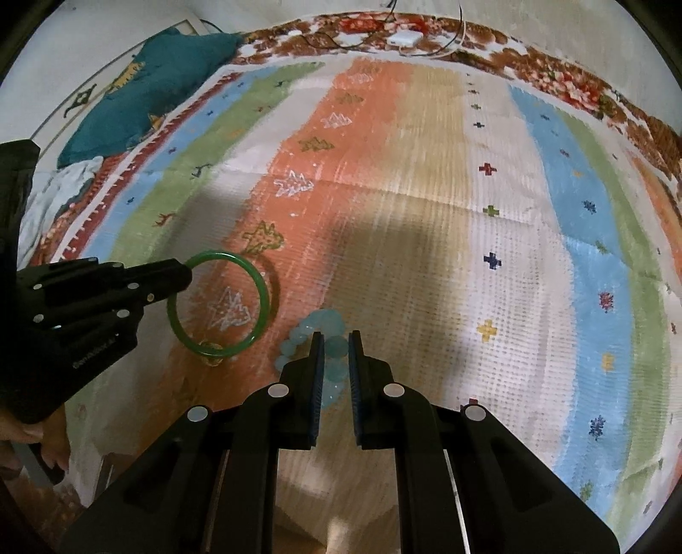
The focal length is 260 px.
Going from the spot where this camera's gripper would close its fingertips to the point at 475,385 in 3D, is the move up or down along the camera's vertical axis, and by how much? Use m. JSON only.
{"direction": "down", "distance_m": 0.033}

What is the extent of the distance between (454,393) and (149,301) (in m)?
0.192

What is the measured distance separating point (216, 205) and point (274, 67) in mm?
462

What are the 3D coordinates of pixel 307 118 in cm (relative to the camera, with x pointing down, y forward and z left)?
(-21.8, 30.7, 4.4)

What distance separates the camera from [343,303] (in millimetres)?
185

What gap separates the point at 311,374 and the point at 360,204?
0.173 m

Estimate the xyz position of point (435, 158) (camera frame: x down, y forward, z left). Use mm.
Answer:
(-128, 245, -102)

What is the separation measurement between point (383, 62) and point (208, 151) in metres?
0.386

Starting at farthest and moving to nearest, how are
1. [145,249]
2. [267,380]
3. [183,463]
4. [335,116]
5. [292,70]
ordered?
[292,70]
[335,116]
[145,249]
[267,380]
[183,463]

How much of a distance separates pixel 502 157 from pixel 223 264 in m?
0.317

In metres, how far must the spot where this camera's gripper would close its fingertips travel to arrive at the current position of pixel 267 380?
0.070

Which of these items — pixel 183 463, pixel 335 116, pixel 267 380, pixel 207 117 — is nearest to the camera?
pixel 183 463

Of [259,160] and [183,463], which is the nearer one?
[183,463]

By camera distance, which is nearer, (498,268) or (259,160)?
(498,268)

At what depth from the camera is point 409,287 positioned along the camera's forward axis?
0.608 feet

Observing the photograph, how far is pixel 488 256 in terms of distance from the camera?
0.186 meters

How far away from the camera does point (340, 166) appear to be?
0.251 m

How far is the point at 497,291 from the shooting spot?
0.565ft

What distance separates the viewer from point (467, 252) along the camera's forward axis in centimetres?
19.0

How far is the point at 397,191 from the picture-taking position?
0.228 metres

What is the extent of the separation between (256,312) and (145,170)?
36.5cm

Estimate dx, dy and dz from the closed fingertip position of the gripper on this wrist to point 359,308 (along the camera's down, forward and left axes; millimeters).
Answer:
(-16, 53, -12)

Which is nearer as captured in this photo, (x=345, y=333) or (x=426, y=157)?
(x=345, y=333)

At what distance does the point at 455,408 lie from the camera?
141 millimetres

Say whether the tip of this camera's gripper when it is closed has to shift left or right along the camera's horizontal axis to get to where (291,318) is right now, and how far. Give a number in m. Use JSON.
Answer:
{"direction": "left", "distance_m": 0.036}

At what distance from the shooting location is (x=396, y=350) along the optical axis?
166 millimetres

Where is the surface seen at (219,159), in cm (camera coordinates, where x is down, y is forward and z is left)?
(-15.5, 28.7, 15.5)
